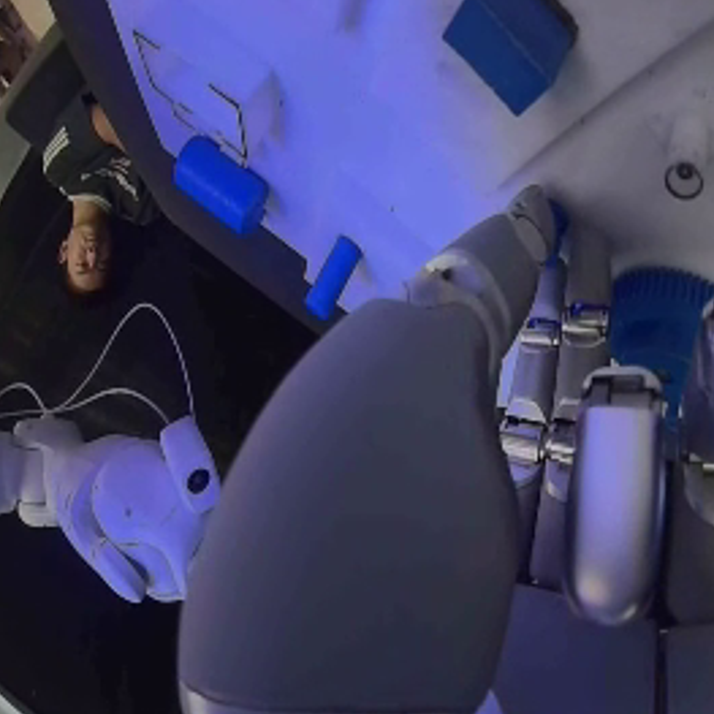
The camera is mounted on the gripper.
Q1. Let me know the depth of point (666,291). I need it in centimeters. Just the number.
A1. 9.0

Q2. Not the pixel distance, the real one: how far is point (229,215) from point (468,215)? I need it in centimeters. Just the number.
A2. 15.6

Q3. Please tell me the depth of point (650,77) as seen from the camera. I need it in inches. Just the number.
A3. 2.1

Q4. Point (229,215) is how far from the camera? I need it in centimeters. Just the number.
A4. 22.7

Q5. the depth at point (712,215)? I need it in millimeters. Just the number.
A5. 66

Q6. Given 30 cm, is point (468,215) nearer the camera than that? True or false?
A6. true

